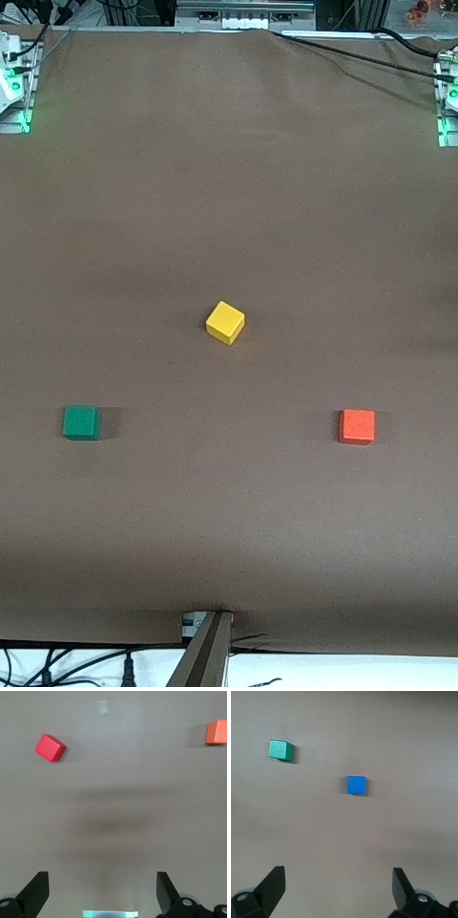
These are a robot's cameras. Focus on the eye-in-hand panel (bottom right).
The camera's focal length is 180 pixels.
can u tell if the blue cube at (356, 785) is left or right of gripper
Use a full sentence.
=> Relative to the gripper, the blue cube at (356, 785) is on the right.
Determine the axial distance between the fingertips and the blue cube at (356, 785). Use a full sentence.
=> Counting only the direction the gripper points, the blue cube at (356, 785) is ahead of the jaw tips by 37.5 centimetres.
